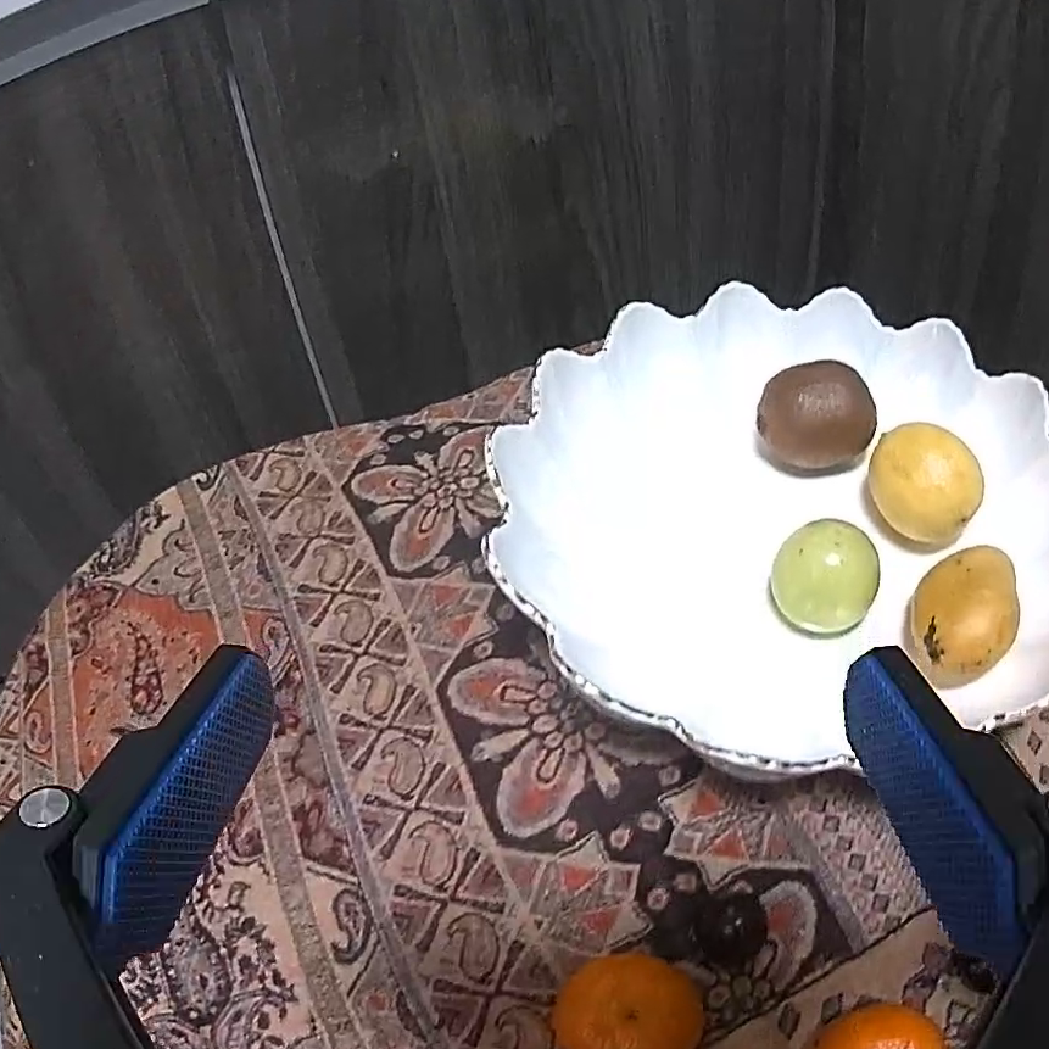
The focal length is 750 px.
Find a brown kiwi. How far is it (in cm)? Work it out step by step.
Location: (813, 417)
Endpoints: (802, 363), (829, 470)
Apparent span = √((829 − 802)² + (470 − 363)²) = 110 px
Real span ≈ 5.6 cm
Distance = focal length × real span / apparent span = 750 × 5.6 / 110 = 38.2 cm
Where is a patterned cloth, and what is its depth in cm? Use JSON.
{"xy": [441, 830], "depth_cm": 26.3}
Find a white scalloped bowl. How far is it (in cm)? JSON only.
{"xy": [637, 539], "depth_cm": 35.3}
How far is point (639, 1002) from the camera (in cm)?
18.1
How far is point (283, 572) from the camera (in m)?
0.365
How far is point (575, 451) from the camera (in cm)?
36.3
